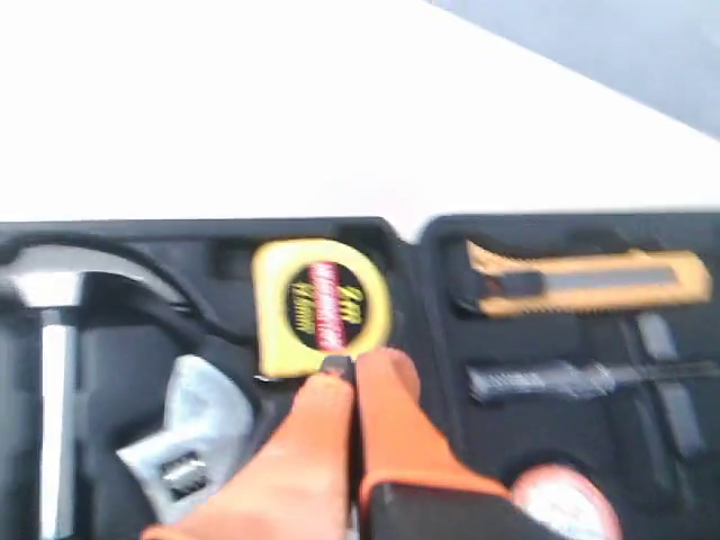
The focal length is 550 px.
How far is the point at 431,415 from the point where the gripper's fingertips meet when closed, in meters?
0.130

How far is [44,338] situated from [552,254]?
0.768ft

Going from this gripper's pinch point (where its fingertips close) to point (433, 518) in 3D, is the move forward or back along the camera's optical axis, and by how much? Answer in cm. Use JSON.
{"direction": "back", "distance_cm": 5.8}

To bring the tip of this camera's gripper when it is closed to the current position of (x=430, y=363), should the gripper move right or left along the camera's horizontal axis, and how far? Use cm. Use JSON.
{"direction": "right", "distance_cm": 3.2}

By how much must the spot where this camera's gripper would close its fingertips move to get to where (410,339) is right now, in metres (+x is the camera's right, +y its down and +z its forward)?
(0.024, 0.009, 0.128)

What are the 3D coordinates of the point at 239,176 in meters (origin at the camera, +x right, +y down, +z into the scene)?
(-0.061, -0.037, 0.286)

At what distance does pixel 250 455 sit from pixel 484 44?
274 mm

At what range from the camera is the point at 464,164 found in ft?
1.034

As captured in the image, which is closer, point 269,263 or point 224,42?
point 269,263

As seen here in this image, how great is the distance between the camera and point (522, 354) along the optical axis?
261 millimetres

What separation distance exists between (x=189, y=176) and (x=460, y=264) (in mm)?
143

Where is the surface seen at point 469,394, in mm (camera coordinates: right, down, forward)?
(50, 66, 248)

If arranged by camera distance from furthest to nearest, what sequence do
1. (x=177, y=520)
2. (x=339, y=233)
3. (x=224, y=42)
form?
(x=224, y=42), (x=339, y=233), (x=177, y=520)

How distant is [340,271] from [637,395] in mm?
157

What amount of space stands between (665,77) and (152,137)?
34.9cm

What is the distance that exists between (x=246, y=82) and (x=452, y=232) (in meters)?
0.140

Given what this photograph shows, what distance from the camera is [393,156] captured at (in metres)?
0.308

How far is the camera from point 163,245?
239 mm

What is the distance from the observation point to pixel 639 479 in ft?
0.848

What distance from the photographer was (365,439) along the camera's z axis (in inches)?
3.44

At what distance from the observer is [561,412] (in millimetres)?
256

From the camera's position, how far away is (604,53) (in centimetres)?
38.7

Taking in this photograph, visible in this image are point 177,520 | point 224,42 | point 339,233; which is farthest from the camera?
point 224,42

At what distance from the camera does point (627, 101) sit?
14.08 inches

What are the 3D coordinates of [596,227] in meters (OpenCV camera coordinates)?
(0.125, -0.010, 0.293)

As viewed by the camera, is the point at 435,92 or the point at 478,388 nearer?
the point at 478,388

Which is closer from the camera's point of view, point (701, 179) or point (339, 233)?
point (339, 233)
